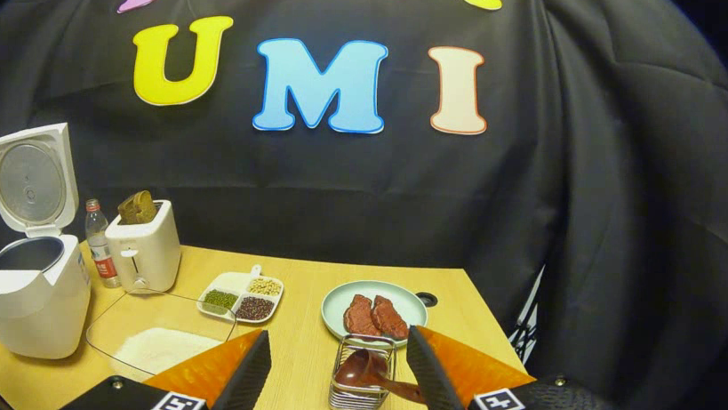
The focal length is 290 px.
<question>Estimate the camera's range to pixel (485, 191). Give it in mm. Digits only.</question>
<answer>751</answer>
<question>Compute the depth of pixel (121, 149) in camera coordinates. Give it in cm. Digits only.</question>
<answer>59.0</answer>
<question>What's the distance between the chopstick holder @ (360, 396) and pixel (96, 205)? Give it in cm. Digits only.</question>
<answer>59.5</answer>
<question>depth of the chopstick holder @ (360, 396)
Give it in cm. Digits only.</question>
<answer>25.7</answer>
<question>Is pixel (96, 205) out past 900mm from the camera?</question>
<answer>No</answer>
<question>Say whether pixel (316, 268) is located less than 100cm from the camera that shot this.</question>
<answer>Yes</answer>
